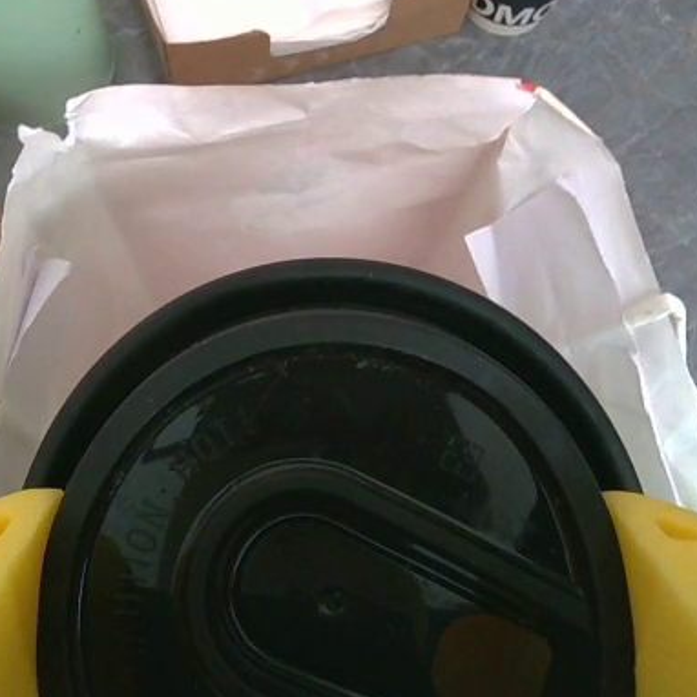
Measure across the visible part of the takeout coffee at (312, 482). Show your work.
Actual span ≈ 8.0 cm
Edges: (26, 482), (637, 482)
Span in pixels = 637 − 26 = 611 px
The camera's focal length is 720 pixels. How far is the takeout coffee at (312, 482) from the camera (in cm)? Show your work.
Distance from the camera = focal length × actual span / span in pixels = 720 × 8.0 / 611 = 9.4 cm
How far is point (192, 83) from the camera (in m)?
0.45
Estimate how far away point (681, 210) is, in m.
0.46
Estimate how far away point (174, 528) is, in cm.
8.6
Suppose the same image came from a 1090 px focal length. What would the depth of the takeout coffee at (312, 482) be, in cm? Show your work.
Distance from the camera = focal length × actual span / span in pixels = 1090 × 8.0 / 611 = 14.3 cm
